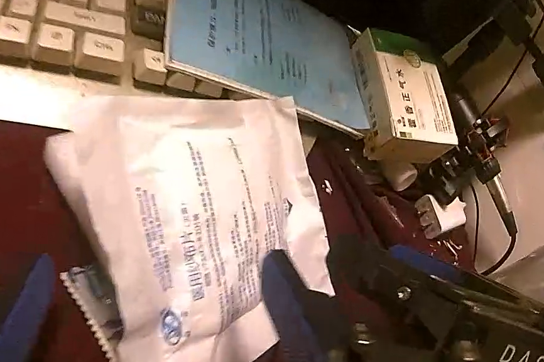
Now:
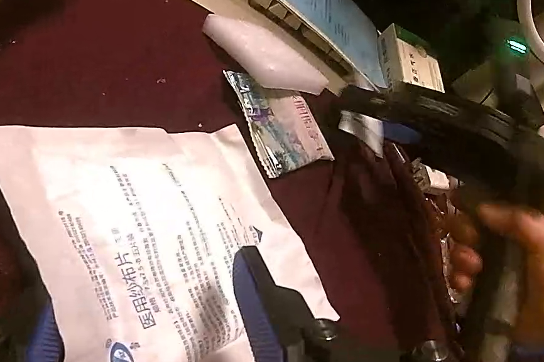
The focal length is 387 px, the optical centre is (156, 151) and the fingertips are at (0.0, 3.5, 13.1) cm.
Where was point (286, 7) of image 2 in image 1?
[191, 75]
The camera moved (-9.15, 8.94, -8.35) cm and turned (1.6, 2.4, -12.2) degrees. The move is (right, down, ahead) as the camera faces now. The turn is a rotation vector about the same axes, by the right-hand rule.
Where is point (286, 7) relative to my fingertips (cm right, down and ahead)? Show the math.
Match in image 1: (191, 75)
Lens distortion: too large to triangulate
Depth: about 29.9 cm
Right of the camera: about 11.0 cm
Down from the camera: about -12.2 cm
Offset = (right, down, depth) - fingertips = (11.0, -12.2, 29.9) - (0.0, 3.5, 13.1) = (11.0, -15.7, 16.8) cm
Would the fingertips close on that exact spot? no
